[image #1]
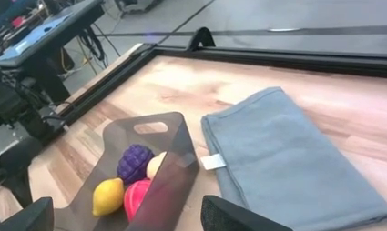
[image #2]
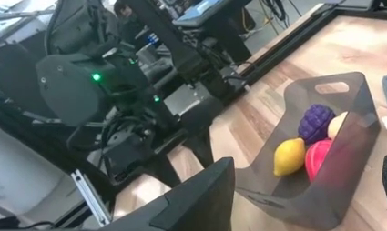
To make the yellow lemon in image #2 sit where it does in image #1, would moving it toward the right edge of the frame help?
no
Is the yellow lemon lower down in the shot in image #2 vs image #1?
no
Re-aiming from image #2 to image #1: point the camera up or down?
up
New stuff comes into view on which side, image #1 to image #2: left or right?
left
